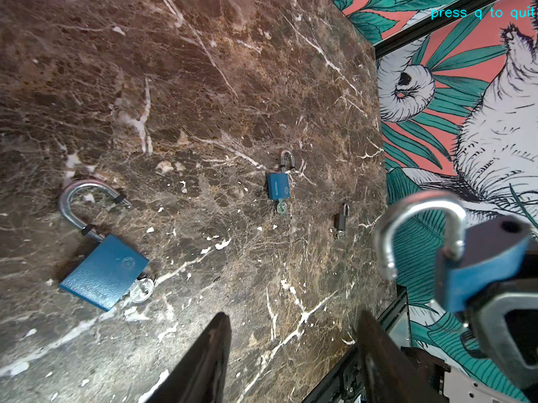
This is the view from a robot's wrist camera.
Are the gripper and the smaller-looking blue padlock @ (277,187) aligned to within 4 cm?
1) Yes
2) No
2
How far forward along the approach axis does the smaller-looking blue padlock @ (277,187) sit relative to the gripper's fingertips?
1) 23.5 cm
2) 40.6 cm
1
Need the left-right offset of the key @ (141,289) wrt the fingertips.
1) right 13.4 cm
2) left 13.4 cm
2
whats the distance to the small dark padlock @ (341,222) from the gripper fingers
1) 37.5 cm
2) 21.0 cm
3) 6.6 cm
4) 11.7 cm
1
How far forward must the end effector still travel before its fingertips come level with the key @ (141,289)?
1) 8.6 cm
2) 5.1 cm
1
